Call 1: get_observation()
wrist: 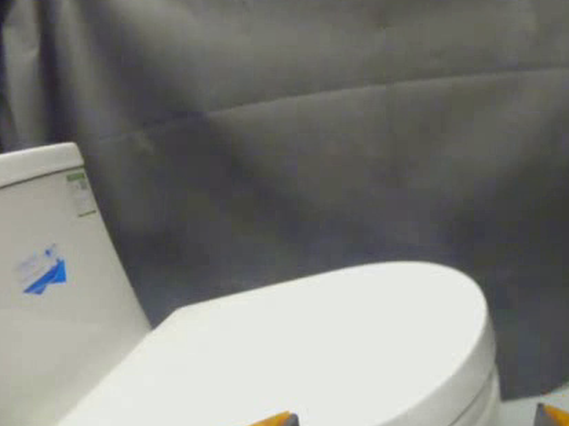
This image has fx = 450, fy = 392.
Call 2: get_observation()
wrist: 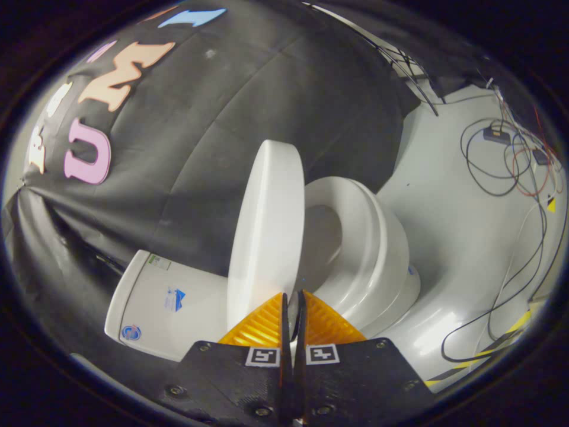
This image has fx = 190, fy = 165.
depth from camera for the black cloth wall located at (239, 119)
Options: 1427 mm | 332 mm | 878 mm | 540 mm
540 mm

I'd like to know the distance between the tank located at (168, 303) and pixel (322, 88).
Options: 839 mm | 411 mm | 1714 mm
839 mm

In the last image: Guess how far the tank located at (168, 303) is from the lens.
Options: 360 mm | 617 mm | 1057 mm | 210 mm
360 mm

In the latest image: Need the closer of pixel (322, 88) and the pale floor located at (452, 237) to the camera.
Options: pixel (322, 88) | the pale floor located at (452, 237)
the pale floor located at (452, 237)

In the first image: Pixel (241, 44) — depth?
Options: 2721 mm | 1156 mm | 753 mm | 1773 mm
753 mm

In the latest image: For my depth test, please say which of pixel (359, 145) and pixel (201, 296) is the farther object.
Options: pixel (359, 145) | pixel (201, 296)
pixel (359, 145)

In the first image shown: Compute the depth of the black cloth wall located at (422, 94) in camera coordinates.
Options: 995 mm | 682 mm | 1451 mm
682 mm

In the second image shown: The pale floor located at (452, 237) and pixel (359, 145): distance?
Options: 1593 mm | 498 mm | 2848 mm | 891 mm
498 mm

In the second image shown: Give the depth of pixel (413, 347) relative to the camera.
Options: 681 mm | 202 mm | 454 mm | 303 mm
303 mm

